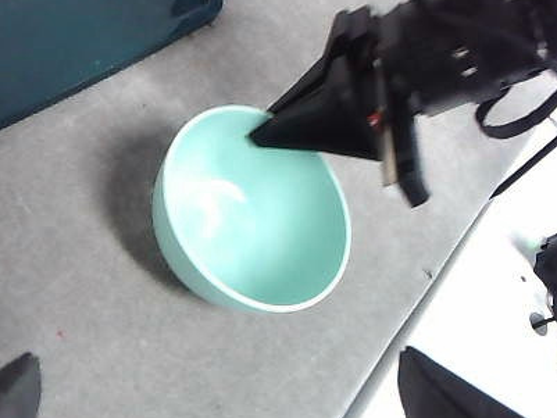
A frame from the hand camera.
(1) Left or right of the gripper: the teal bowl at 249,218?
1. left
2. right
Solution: 2
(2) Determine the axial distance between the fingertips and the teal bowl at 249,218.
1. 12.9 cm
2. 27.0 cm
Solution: 2
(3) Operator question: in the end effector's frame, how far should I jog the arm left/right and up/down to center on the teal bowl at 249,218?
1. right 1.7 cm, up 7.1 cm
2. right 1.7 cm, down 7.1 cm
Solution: 2
